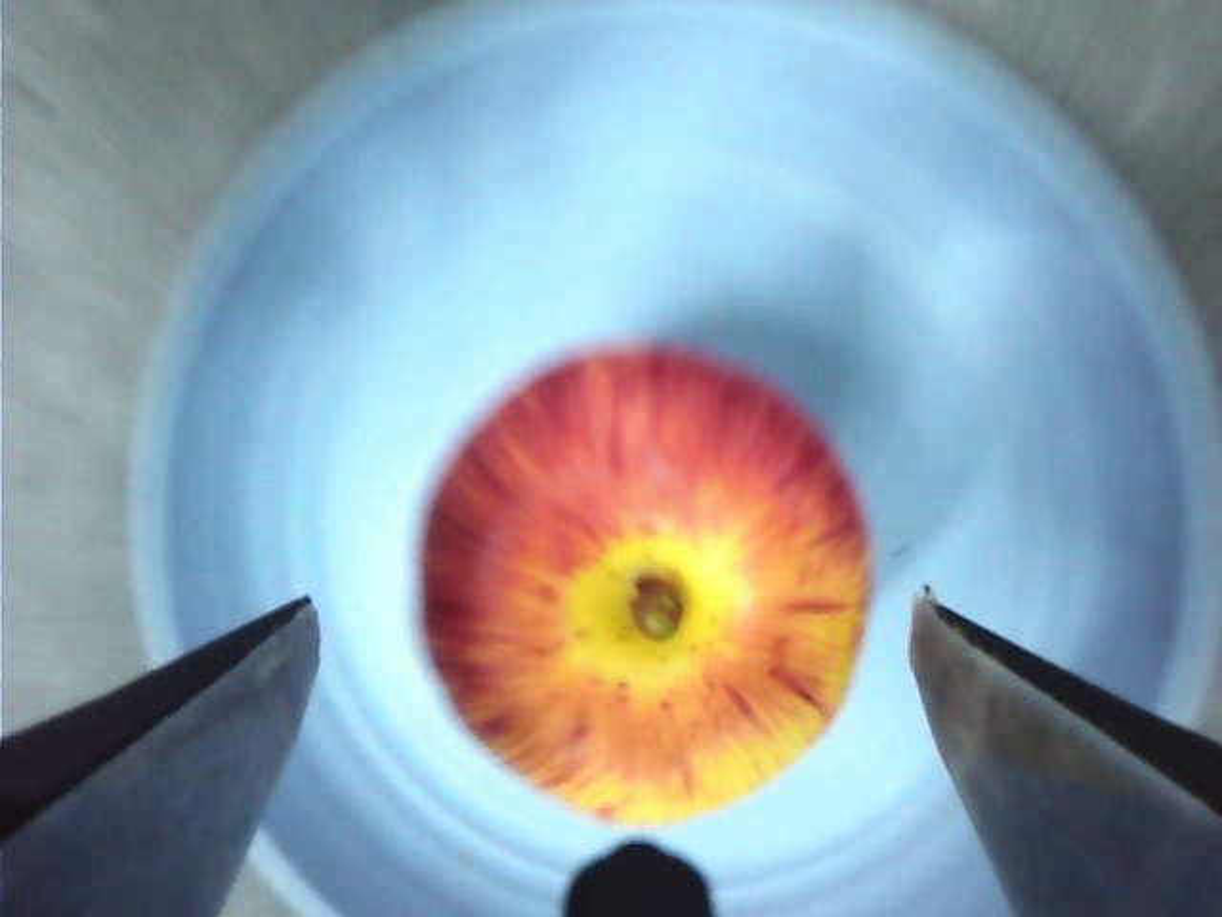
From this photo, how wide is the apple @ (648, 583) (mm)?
About 63 millimeters, judging by the image.
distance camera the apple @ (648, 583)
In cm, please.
That's 11.7 centimeters.
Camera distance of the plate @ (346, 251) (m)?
Looks like 0.191 meters.
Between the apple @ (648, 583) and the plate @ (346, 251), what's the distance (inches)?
roughly 4.6 inches
